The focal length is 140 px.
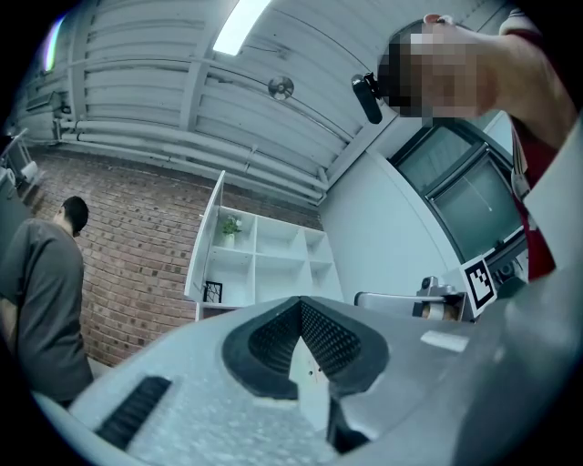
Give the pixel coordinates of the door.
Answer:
(208, 241)

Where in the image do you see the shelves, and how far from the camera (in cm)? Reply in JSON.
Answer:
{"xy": [274, 265], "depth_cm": 105.8}

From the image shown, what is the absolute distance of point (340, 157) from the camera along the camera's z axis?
1645mm

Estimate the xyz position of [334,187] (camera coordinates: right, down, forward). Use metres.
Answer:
(0.574, -0.629, 1.839)

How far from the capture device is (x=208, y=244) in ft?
2.10

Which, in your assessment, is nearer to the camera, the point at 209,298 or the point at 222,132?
the point at 209,298

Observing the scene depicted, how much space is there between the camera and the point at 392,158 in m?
1.38

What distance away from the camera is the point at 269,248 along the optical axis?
3.926ft

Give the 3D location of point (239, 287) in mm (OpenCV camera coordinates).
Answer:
(-385, 392, 890)

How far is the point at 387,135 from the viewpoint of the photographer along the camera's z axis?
114.7 cm

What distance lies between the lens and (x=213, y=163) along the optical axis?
3.992 ft

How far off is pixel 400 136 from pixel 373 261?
4.783ft

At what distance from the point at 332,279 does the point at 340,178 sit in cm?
135.2

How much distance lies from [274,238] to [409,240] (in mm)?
1157

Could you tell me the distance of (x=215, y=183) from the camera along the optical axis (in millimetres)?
1365

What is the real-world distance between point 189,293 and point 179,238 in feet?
2.67

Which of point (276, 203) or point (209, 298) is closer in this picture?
point (209, 298)

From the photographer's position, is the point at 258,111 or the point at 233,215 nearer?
the point at 233,215

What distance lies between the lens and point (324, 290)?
3.747ft
